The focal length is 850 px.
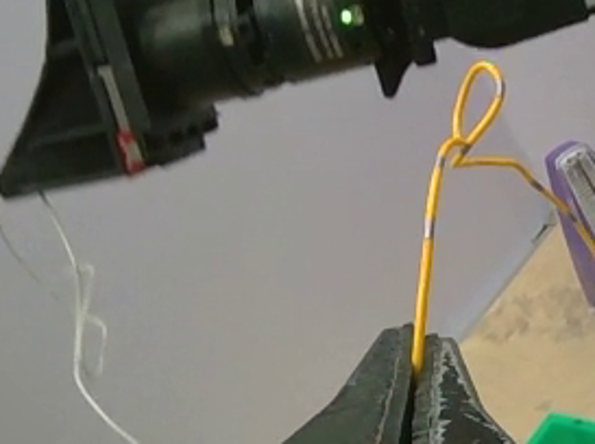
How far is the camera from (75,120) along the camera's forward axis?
421 millimetres

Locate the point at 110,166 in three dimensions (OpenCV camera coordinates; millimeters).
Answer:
(-84, -26, 416)

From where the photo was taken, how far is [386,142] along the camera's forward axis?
102.5 centimetres

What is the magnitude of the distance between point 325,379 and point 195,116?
575 mm

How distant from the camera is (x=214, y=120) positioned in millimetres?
450

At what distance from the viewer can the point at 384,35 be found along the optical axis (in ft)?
1.21

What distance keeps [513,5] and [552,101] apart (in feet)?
2.52

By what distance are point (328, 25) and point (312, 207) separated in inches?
23.61

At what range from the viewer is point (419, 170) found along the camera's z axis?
3.444 ft

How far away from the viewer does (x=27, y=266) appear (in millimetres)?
798

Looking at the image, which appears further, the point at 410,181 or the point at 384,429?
the point at 410,181

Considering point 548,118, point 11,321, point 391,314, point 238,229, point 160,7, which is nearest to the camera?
point 160,7

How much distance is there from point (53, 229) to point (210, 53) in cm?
47.0

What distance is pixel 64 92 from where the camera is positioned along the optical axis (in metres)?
0.42

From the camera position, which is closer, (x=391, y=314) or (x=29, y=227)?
(x=29, y=227)

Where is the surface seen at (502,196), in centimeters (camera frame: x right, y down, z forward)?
(27.6, -3.4, 112.5)

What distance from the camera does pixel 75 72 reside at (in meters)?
0.41
